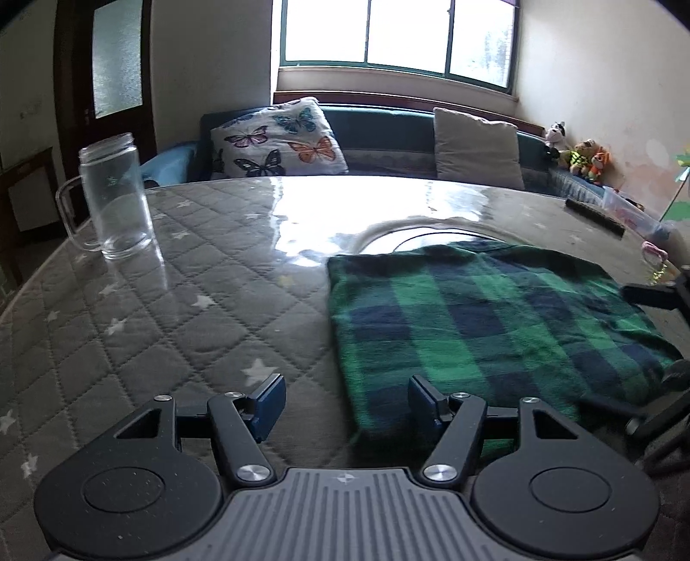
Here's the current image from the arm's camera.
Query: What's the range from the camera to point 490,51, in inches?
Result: 79.2
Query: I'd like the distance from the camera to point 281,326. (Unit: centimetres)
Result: 24.8
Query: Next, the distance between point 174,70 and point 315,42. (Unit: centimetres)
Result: 120.5
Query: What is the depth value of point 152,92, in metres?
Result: 1.422
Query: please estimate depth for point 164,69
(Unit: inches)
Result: 53.0
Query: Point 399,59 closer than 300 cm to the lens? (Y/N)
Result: Y
